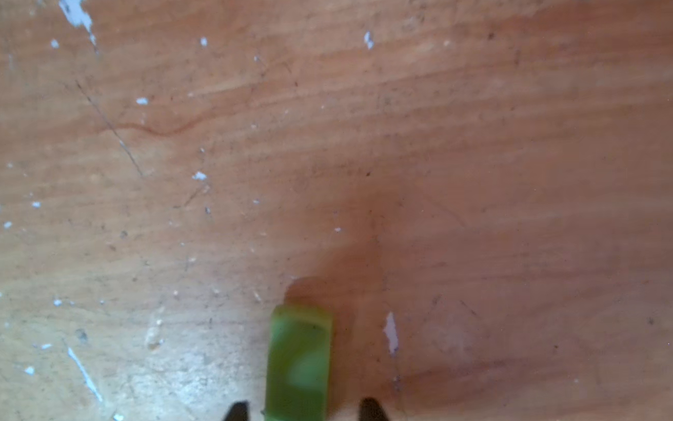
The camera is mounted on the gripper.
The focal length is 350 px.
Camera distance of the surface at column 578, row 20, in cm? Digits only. 10.2
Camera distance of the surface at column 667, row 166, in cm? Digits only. 10.6
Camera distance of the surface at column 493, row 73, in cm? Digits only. 10.3
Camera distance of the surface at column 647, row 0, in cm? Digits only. 10.2
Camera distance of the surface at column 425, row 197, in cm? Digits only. 10.6
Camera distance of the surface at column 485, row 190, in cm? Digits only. 10.6
